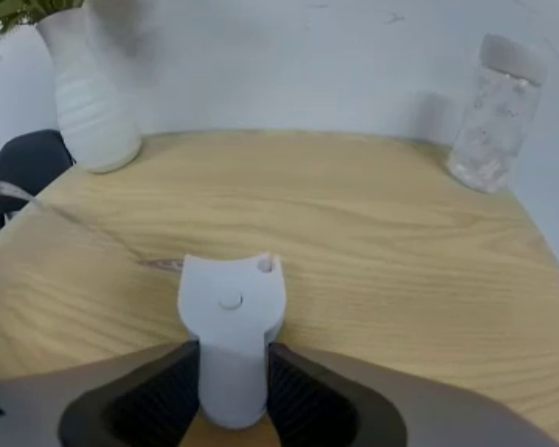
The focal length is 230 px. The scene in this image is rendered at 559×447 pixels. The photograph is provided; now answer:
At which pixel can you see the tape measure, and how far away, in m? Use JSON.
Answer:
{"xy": [232, 337], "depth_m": 0.102}

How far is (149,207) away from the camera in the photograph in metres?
0.193

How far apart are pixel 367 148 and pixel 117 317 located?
295 mm

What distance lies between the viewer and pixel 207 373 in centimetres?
9.2

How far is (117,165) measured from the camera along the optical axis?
0.249 m

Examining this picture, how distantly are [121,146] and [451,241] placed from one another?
13.84 inches

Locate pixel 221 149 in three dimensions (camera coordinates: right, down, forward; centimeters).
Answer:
(-6.9, -9.1, 27.3)

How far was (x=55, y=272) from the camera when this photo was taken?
0.135 m

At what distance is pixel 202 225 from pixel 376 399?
0.155 meters

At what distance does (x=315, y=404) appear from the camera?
0.064 metres

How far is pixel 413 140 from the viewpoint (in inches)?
11.64

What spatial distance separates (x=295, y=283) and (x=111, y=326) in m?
0.116

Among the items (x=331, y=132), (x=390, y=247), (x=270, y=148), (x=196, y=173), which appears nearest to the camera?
(x=390, y=247)

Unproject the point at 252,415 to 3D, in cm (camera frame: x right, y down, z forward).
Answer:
(-0.9, 8.6, 8.6)

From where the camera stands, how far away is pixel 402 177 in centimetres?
22.6

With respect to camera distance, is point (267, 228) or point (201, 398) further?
point (267, 228)

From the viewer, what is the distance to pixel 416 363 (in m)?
0.102

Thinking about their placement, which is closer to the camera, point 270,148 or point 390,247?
point 390,247
